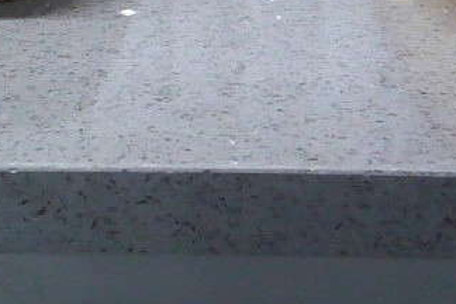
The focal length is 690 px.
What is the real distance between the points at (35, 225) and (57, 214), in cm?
1.0
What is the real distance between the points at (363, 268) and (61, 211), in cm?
12.7
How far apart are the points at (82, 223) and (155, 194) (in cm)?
3.1
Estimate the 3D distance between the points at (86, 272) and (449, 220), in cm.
15.1
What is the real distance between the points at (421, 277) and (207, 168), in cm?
11.0
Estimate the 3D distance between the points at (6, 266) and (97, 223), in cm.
6.2
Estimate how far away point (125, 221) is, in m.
0.260
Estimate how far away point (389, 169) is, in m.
0.251
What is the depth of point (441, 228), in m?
0.259
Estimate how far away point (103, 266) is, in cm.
29.3
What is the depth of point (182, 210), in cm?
25.8
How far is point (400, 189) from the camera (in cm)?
25.2
